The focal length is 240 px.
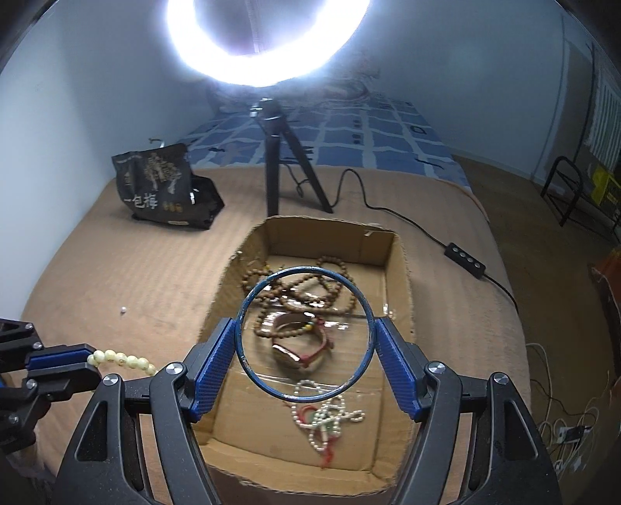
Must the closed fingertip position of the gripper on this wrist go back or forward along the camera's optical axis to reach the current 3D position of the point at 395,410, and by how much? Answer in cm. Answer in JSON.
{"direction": "forward", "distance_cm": 2.8}

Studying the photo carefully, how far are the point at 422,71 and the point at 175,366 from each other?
1608 mm

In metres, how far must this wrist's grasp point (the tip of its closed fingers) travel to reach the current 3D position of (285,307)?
0.122

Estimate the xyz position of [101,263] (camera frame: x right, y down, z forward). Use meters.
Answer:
(-0.390, 0.009, 0.334)

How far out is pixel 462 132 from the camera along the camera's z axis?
1160 millimetres

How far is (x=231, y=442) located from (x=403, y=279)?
22.9 cm

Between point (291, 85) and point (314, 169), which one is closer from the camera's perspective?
point (314, 169)

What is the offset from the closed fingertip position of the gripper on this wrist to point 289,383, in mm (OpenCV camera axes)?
(-16, 83, 78)

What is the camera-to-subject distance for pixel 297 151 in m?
0.305

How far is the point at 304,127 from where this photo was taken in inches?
27.94

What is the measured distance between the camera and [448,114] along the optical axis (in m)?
1.102

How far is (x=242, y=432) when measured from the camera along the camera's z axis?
173 mm

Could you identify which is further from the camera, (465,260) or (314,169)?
(314,169)

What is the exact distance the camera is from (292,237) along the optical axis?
29.3cm

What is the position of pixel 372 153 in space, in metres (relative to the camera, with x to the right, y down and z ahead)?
(0.171, -0.267, 0.551)

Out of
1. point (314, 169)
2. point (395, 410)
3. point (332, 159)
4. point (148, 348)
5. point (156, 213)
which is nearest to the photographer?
point (395, 410)

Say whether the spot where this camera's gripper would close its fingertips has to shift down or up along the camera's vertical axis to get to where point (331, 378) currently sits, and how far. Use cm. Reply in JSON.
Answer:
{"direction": "down", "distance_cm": 7.9}

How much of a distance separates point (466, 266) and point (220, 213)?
1.326 ft

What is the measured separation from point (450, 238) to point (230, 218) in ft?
1.194

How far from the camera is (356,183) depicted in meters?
0.436

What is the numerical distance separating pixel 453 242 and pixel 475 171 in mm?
1309

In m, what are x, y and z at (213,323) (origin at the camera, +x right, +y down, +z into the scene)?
(-0.083, 0.058, 0.200)

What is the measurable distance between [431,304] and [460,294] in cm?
5.0

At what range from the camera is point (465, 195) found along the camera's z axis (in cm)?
41.1

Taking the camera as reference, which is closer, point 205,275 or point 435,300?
point 435,300

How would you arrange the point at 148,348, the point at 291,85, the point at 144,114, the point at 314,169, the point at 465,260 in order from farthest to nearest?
the point at 291,85 → the point at 144,114 → the point at 314,169 → the point at 465,260 → the point at 148,348

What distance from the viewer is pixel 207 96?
873mm
